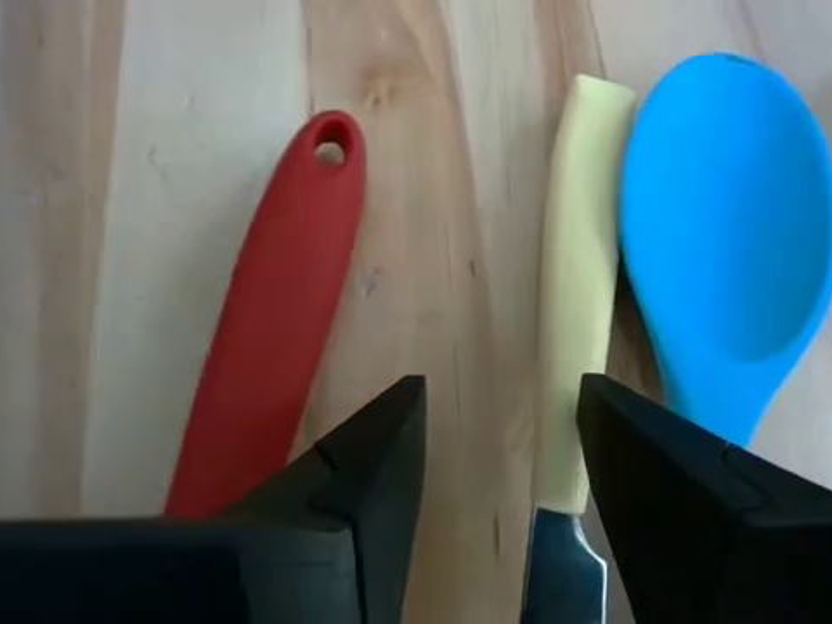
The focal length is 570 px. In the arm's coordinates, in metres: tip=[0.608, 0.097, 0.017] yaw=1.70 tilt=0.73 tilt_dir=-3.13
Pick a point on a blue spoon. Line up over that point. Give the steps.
Blue spoon: at (732, 200)
Where the gripper would land: (499, 425)
Error right in the image ~ 0.057 m
Error up in the image ~ 0.054 m
Image right, in the arm's axes = (cos(yaw), sin(yaw)) = (cos(1.70), sin(1.70)) = (-0.129, 0.992)
Image up, in the arm's axes = (-sin(yaw), cos(yaw)) = (-0.992, -0.129)
Move = error right * image right + error up * image up = 0.057 * (-0.129, 0.992) + 0.054 * (-0.992, -0.129) = (-0.061, 0.050) m
New position = tip + move = (0.608, 0.097) + (-0.061, 0.050) = (0.547, 0.147) m
Length of the move = sqrt((-0.061)**2 + 0.050**2) = 0.079 m
Lined up already (within 0.02 m)? 0.079 >= 0.02, so no
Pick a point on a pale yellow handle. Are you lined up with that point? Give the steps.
Pale yellow handle: at (581, 207)
Where the gripper would land: (499, 425)
Error right in the image ~ 0.018 m
Error up in the image ~ 0.049 m
Image right, in the arm's axes = (cos(yaw), sin(yaw)) = (cos(1.70), sin(1.70)) = (-0.129, 0.992)
Image up, in the arm's axes = (-sin(yaw), cos(yaw)) = (-0.992, -0.129)
Move = error right * image right + error up * image up = 0.018 * (-0.129, 0.992) + 0.049 * (-0.992, -0.129) = (-0.051, 0.012) m
New position = tip + move = (0.608, 0.097) + (-0.051, 0.012) = (0.557, 0.109) m
Length of the move = sqrt((-0.051)**2 + 0.012**2) = 0.052 m
Lined up (within 0.02 m)? 0.052 >= 0.02, so no
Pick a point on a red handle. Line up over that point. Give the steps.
Red handle: at (297, 250)
Where the gripper would land: (499, 425)
Error right in the image ~ -0.045 m
Error up in the image ~ 0.034 m
Image right, in the arm's axes = (cos(yaw), sin(yaw)) = (cos(1.70), sin(1.70)) = (-0.129, 0.992)
Image up, in the arm's axes = (-sin(yaw), cos(yaw)) = (-0.992, -0.129)
Move = error right * image right + error up * image up = -0.045 * (-0.129, 0.992) + 0.034 * (-0.992, -0.129) = (-0.028, -0.049) m
New position = tip + move = (0.608, 0.097) + (-0.028, -0.049) = (0.580, 0.048) m
Length of the move = sqrt((-0.028)**2 + (-0.049)**2) = 0.056 m
Lined up already (within 0.02 m)? 0.056 >= 0.02, so no
